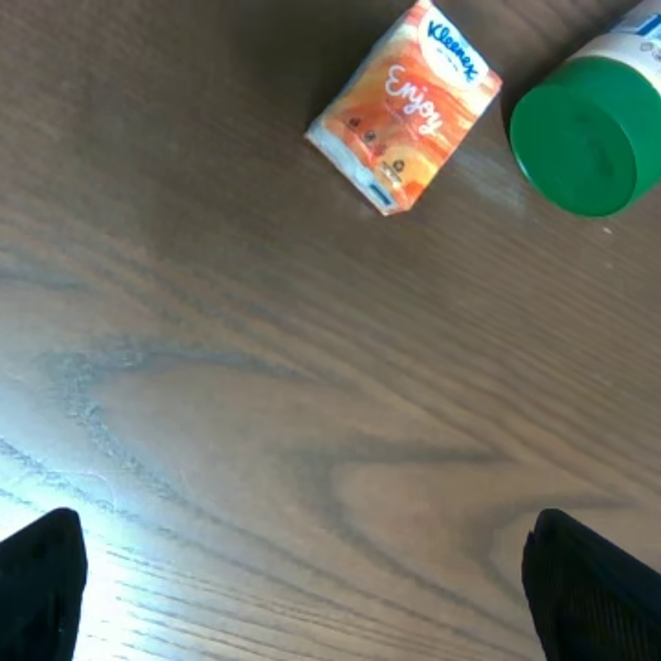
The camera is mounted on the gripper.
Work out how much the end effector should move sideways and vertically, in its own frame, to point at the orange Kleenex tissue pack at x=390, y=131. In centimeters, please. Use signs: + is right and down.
[3.5, -4.0]

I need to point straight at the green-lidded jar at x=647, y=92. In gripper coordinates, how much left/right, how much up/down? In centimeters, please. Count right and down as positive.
[13.5, -5.5]

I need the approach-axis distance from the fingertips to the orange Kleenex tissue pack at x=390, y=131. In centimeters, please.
17.7

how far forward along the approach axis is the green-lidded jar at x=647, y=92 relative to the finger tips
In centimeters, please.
17.8

